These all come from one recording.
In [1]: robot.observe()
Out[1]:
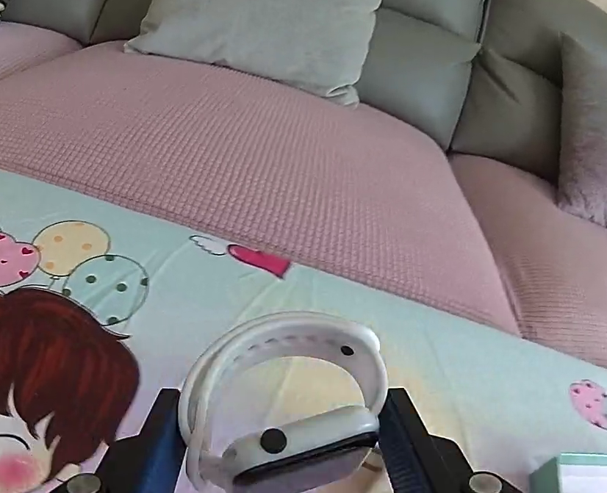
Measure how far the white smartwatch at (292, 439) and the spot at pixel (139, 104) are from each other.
Measured point to point, the white smartwatch at (292, 439) and the spot at pixel (139, 104) are 51.6 centimetres apart.
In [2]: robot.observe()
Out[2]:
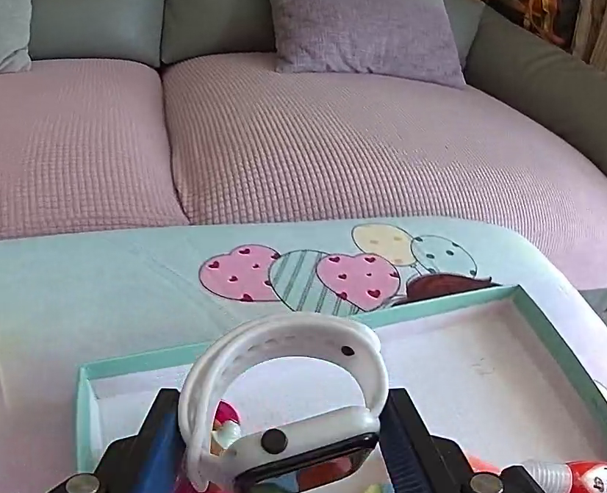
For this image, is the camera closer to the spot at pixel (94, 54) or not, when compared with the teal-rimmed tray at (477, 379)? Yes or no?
No.
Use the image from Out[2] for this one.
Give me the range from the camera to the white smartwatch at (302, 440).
The depth at the white smartwatch at (302, 440) is 9.1 centimetres.
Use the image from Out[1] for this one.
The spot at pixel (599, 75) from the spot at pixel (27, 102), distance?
The real-world distance between the spot at pixel (599, 75) and the spot at pixel (27, 102) is approximately 100.9 centimetres.
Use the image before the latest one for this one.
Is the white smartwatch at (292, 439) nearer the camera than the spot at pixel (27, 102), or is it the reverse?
Of the white smartwatch at (292, 439) and the spot at pixel (27, 102), the camera is closer to the white smartwatch at (292, 439).
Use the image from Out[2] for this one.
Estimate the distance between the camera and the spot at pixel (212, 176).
The spot at pixel (212, 176) sits 45.0 centimetres from the camera.
